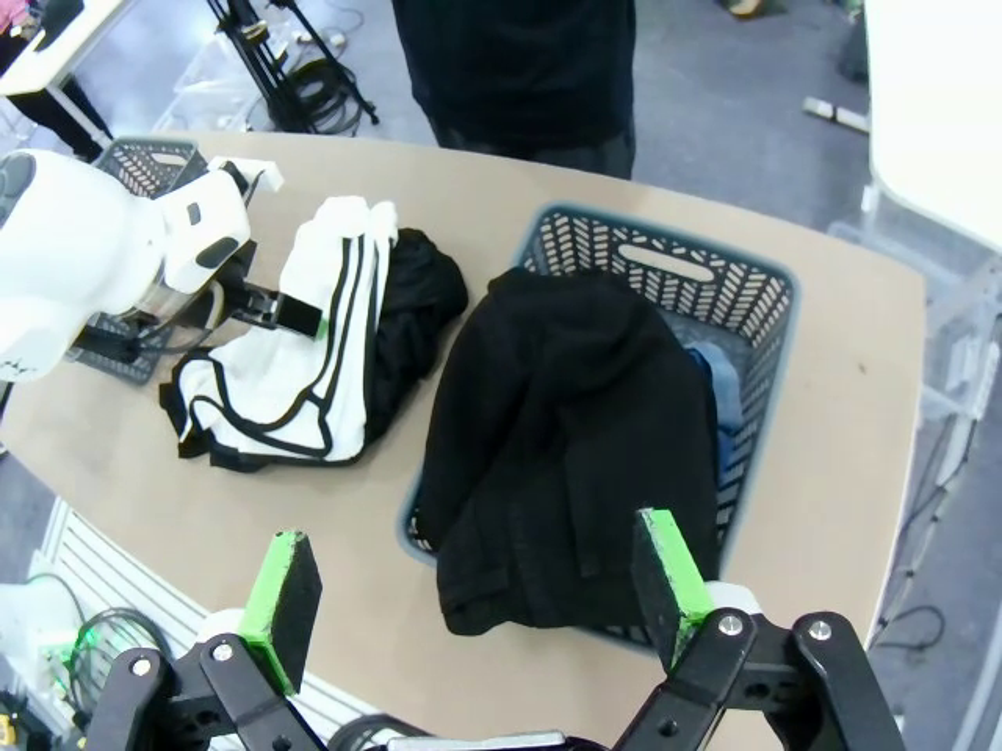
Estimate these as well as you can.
Q1. Compared with 0.3 m, is the black garment located at (575, 413) narrower?
A1. yes

Q2. Which horizontal direction in the frame leads the black garment located at (575, 413) to the white garment located at (273, 376)?
A2. left

Q3. The basket located at (728, 298) doesn't move. Which direction in the frame, up or down, does the black garment located at (575, 413) have to travel to reach it?
A3. up

Q4. To end up at the basket located at (728, 298), should the white garment located at (273, 376) be nudged left or right?
A4. right

Q5. Does sliding the black garment located at (575, 413) across to the white garment located at (273, 376) bring it closer to the camera or take it farther from the camera?
A5. farther

